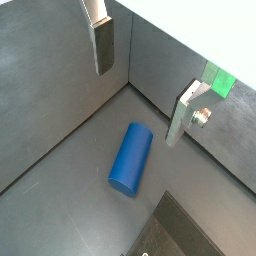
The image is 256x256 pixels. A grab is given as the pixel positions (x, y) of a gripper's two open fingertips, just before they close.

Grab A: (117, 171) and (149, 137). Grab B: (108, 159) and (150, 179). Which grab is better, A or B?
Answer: B

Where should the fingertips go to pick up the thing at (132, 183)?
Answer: [[114, 151], [150, 169]]

